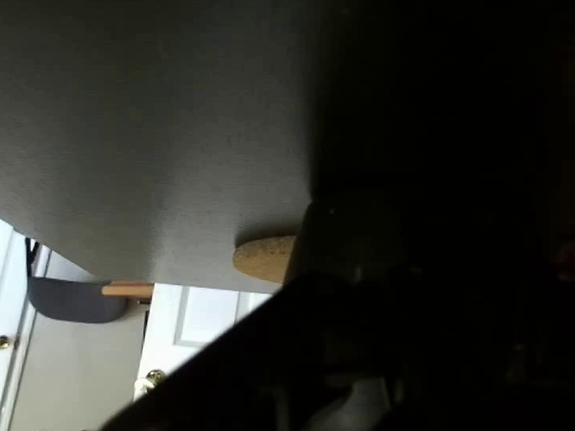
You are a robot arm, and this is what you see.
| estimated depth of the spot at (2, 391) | 9.2 ft. |
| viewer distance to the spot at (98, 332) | 9.3 ft. |
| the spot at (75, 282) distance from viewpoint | 8.6 ft. |
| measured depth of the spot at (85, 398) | 9.1 ft. |
